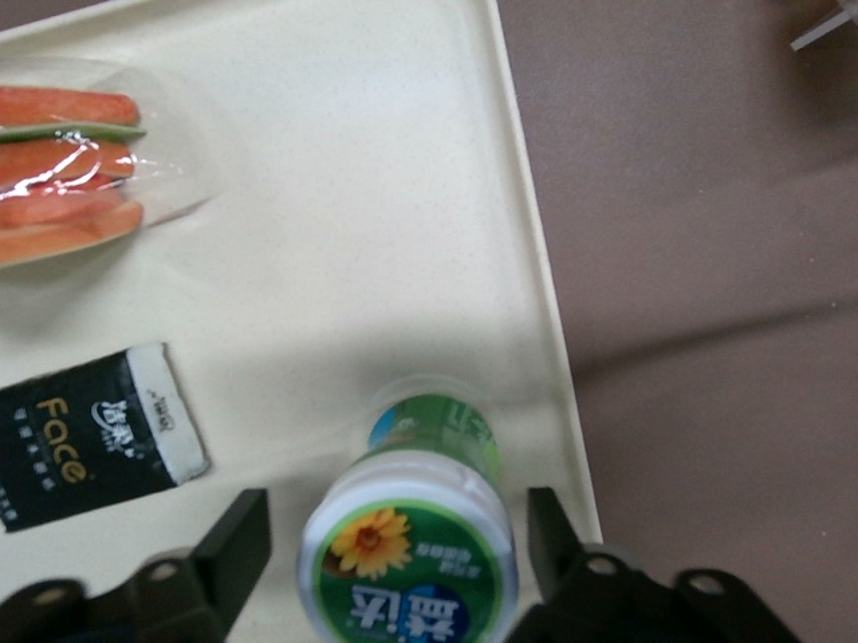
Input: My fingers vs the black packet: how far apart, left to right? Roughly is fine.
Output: left by 11 cm
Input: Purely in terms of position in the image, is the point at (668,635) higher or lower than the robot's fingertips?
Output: lower
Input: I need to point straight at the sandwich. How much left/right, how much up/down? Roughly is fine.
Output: left by 11 cm, up by 10 cm
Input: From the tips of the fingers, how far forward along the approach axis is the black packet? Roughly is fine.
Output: 3 cm
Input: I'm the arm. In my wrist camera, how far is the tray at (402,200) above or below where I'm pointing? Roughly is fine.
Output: up by 9 cm
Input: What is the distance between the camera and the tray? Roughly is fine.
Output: 19 cm
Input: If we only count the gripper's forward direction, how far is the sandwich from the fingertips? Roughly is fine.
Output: 3 cm
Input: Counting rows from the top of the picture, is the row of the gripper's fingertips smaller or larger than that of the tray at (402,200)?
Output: larger
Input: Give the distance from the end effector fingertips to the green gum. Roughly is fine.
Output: 3 cm
